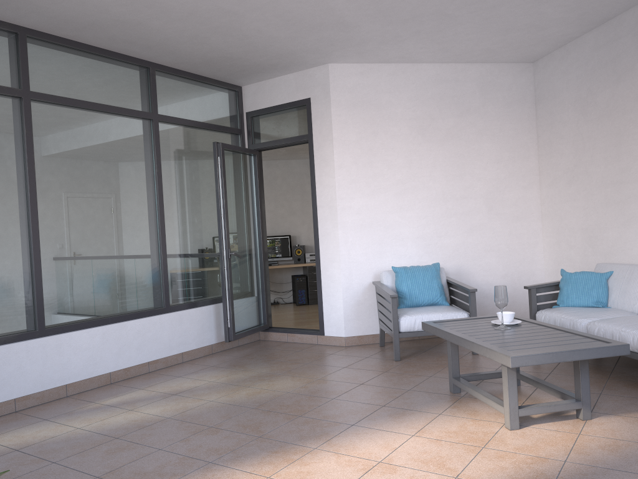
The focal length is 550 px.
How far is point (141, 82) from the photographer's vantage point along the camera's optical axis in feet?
17.0

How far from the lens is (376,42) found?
16.7 feet

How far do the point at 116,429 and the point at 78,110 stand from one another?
2.65 meters

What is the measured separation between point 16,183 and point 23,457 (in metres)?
2.06

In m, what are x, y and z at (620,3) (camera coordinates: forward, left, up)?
(4.51, -2.46, 1.92)

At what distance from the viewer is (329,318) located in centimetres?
576

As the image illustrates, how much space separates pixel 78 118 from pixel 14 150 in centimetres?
64

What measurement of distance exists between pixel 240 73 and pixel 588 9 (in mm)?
3300

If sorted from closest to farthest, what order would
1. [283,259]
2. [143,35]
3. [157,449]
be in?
1. [157,449]
2. [143,35]
3. [283,259]

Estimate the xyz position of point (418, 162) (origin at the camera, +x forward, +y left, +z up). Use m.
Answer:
(5.82, -1.05, 0.81)

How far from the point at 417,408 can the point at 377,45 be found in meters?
3.31

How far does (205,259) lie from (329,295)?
1.35m

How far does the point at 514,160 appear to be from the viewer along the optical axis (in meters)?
6.02

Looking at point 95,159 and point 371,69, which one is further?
point 371,69

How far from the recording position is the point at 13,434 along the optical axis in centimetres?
356

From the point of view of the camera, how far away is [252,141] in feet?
20.6

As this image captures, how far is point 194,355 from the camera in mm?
5503

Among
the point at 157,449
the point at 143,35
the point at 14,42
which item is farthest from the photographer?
the point at 143,35

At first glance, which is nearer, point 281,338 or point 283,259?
point 281,338

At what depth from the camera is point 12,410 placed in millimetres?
4032

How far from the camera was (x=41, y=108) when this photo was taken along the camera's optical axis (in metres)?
4.37

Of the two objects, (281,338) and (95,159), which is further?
(281,338)

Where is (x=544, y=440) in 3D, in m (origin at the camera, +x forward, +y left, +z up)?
(2.95, -1.20, -1.07)
